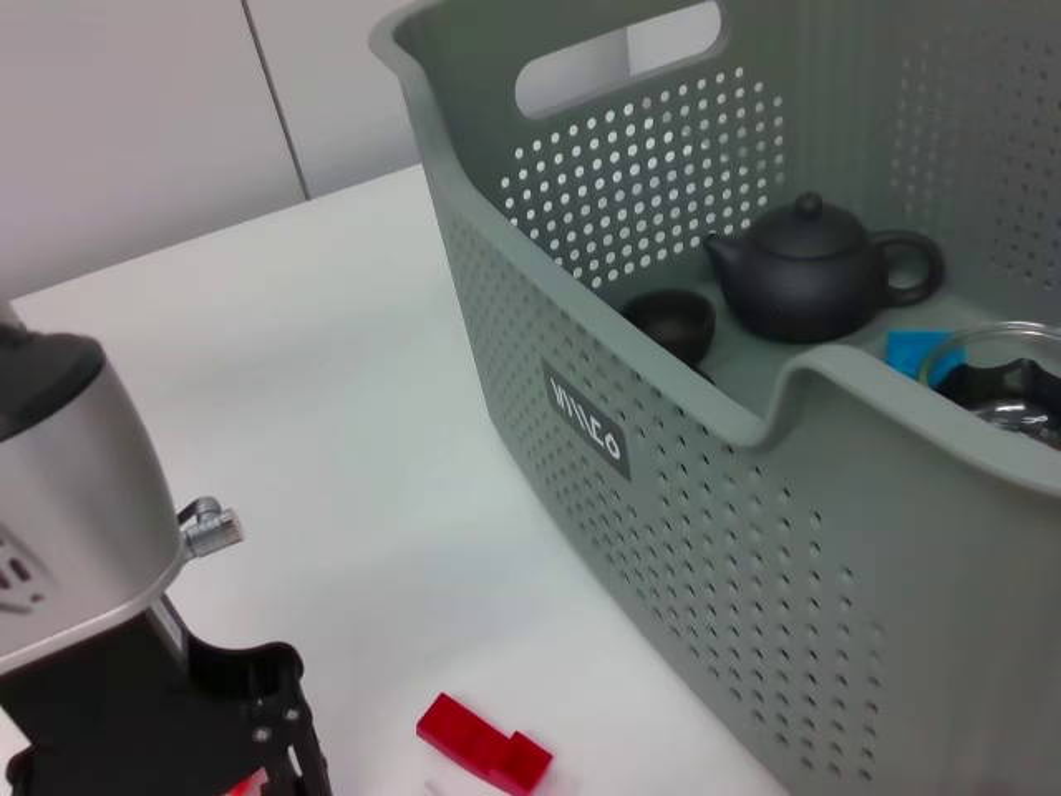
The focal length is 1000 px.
Q1. Let's figure out how wide the dark clay teapot at (821, 267) is.
A. 0.162 m
B. 0.091 m
A1. B. 0.091 m

Q2. The dark clay teapot at (821, 267) or the bin at (547, 317), farther from camera?
A. the bin
B. the dark clay teapot
A2. B. the dark clay teapot

Q3. Checking: how far is the dark teacup at (672, 324) from my camera right now?
A. 0.249 m
B. 0.513 m
C. 1.054 m
A3. B. 0.513 m

